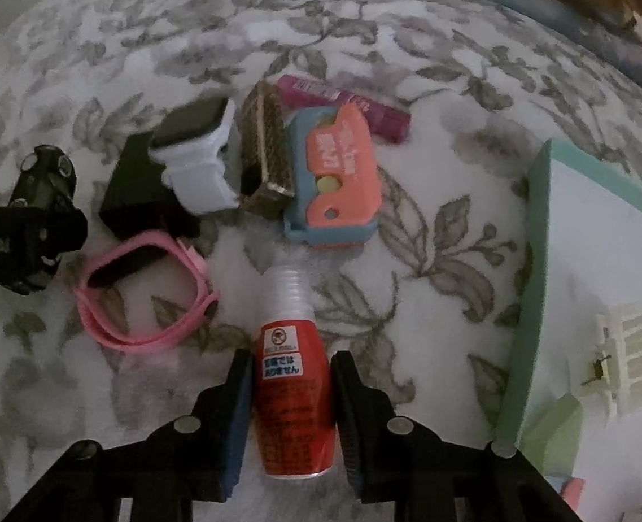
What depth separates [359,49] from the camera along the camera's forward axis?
0.697 ft

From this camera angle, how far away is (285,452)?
0.098 metres

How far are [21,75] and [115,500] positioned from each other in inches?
16.58

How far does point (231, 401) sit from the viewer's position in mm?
88

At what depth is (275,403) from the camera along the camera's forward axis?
0.105 metres

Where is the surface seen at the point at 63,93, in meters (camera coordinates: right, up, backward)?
(-0.208, 0.142, -0.204)

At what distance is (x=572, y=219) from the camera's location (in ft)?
0.521

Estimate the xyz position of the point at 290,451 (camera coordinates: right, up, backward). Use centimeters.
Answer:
(-0.9, -6.0, -9.8)

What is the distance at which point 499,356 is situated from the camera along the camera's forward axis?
0.135 m

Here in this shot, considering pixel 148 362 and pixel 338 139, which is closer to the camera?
pixel 148 362

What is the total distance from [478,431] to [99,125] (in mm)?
277

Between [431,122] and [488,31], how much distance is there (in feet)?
0.543

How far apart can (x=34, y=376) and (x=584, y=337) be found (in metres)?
0.275

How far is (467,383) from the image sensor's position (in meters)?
0.131

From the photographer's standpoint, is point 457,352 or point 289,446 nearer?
point 289,446

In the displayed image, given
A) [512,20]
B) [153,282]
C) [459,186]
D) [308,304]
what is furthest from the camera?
[512,20]

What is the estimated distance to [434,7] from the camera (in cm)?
25.2

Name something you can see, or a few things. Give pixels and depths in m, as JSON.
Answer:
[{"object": "red glue bottle", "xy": [295, 413], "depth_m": 0.103}]
